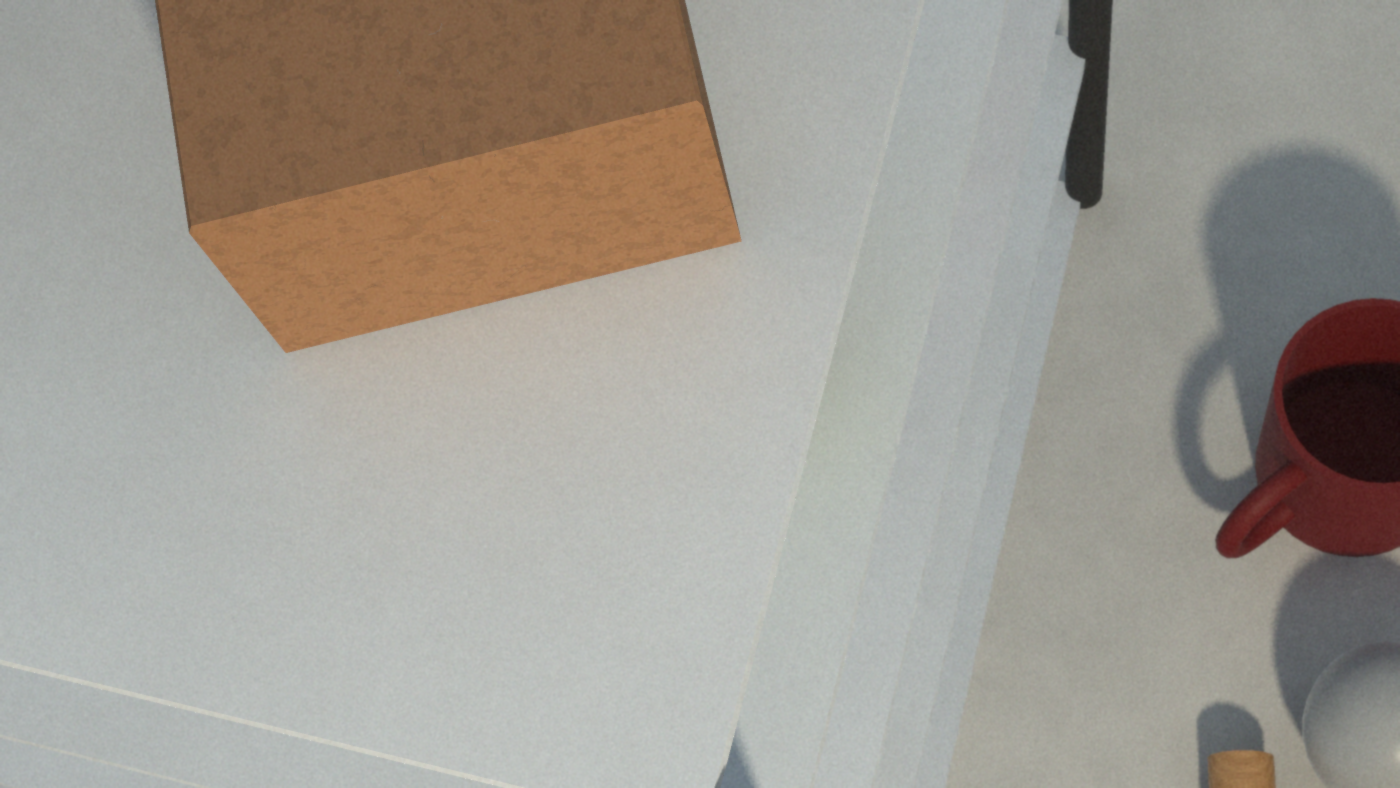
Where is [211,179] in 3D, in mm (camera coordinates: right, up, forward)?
(-86, 38, 442)

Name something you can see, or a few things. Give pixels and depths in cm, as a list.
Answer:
- mug (1339, 430): 100.3 cm

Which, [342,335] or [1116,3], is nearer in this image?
[342,335]

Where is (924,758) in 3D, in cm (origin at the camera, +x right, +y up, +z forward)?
(8.8, -14.3, 97.8)

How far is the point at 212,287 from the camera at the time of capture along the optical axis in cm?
50.4

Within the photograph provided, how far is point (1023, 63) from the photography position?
2.577 ft

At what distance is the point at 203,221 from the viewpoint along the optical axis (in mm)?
440

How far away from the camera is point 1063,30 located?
108.3 cm

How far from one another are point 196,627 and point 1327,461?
62.5cm

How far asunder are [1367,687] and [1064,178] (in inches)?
10.40

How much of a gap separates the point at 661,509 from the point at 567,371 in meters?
0.034

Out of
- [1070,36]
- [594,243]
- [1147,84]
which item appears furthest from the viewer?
[1147,84]

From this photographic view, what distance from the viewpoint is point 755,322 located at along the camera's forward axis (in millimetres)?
487

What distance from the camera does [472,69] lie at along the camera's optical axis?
1.453 feet

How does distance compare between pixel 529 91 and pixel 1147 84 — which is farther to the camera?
pixel 1147 84

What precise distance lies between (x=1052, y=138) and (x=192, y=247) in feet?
1.559

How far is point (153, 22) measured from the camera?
52.7 centimetres

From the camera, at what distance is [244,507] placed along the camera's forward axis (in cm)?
48.7
